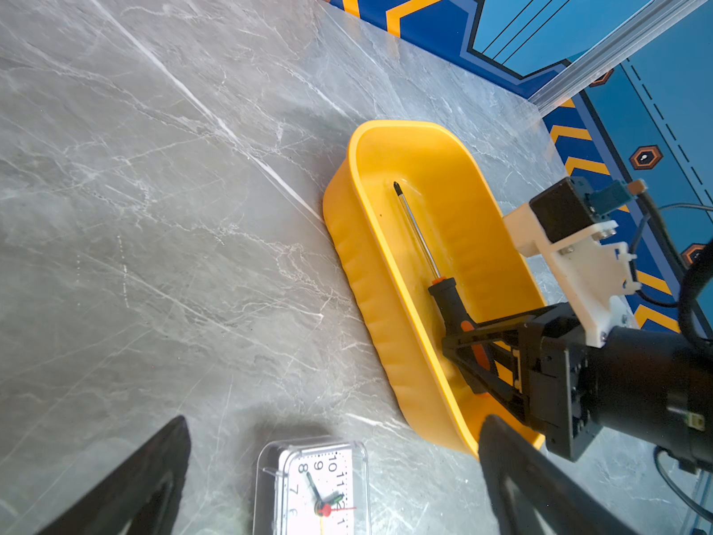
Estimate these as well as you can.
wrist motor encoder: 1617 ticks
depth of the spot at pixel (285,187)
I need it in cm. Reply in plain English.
The spot at pixel (285,187) appears at a camera distance of 24.1 cm.
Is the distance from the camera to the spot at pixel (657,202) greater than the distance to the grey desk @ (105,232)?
Yes.
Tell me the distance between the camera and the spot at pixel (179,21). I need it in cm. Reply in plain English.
The distance between the lens and the spot at pixel (179,21) is 23.3 cm.
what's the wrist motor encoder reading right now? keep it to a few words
1617 ticks
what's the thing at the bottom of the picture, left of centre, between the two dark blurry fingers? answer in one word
clock
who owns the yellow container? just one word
unknown
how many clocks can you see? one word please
one
